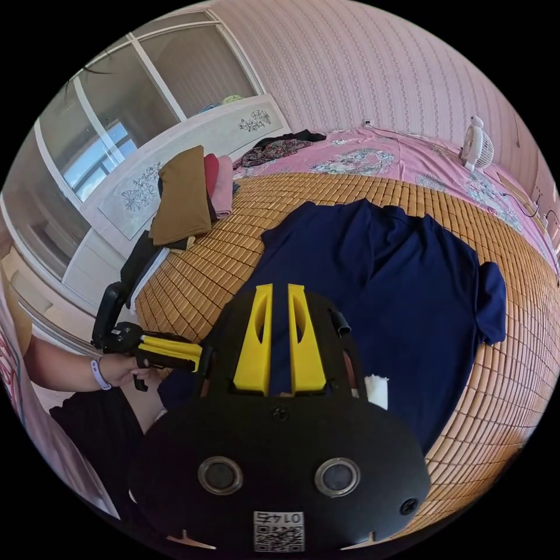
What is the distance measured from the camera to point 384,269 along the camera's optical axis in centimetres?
24.1

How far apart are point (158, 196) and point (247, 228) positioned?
0.82 metres

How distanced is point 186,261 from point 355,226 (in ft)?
1.59

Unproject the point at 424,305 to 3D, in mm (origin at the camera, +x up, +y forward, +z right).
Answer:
(-30, 193, 221)

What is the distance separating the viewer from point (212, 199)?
494mm

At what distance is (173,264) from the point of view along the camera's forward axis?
0.50 meters

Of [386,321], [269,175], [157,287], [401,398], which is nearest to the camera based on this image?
[401,398]

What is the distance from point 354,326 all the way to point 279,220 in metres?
0.32

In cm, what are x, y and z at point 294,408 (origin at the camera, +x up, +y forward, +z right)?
(-4.1, 4.5, 0.5)

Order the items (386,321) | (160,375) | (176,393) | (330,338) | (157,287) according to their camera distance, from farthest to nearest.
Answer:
1. (157,287)
2. (160,375)
3. (176,393)
4. (386,321)
5. (330,338)

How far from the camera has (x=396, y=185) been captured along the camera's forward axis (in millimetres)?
351

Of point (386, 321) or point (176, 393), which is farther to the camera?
point (176, 393)

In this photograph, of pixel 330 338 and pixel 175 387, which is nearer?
pixel 330 338

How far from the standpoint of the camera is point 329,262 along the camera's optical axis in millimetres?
292

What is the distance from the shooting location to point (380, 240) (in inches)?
10.93

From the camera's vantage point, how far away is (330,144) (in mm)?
703

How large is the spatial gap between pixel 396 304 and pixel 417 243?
0.14m

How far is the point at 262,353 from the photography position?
6.9 cm

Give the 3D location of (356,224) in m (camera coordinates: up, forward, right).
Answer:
(0.128, 0.305, 0.157)

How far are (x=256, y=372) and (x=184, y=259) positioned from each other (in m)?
0.53

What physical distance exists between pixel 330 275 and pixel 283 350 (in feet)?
0.48

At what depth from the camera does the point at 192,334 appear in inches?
12.26

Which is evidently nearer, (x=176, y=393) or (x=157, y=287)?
(x=176, y=393)
